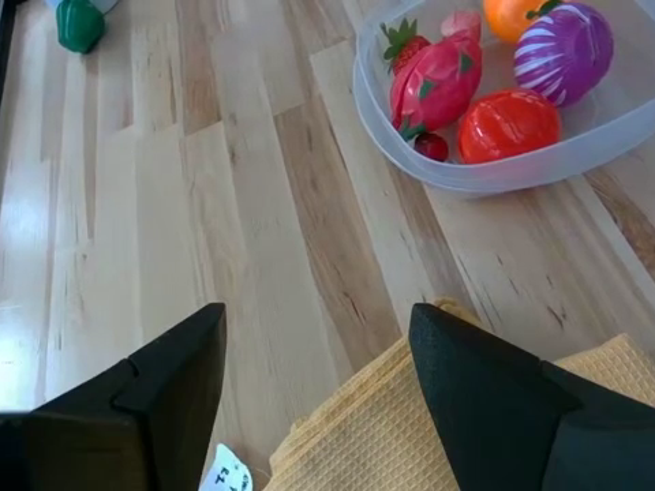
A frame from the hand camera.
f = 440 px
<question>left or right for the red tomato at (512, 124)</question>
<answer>It's right for the red tomato at (512, 124).</answer>
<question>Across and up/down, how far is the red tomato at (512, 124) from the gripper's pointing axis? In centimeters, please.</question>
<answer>The in-plane displacement from the gripper axis to the red tomato at (512, 124) amounts to 11.8 cm to the right and 3.7 cm up.</answer>
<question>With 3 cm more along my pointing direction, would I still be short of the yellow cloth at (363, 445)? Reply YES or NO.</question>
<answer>YES</answer>
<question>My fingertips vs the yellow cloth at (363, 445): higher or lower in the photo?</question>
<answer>In the photo, the fingertips appear higher than the yellow cloth at (363, 445).</answer>
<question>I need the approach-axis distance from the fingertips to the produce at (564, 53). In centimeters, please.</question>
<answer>That'd be 17.2 cm.</answer>
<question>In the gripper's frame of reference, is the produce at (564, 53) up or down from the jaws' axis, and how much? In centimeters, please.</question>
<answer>The TCP, moving up or down in the gripper frame to center on the produce at (564, 53), needs to go 7.5 cm up.</answer>
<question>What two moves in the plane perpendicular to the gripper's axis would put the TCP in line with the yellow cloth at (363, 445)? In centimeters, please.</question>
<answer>Go 2.7 cm to the right and 10.7 cm down.</answer>
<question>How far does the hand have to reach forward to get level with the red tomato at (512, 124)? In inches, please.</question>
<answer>6.5 in forward.</answer>
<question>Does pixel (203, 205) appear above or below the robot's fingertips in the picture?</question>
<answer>In the picture, pixel (203, 205) is above the robot's fingertips.</answer>
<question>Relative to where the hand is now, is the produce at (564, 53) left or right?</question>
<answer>Confirmed: right.</answer>
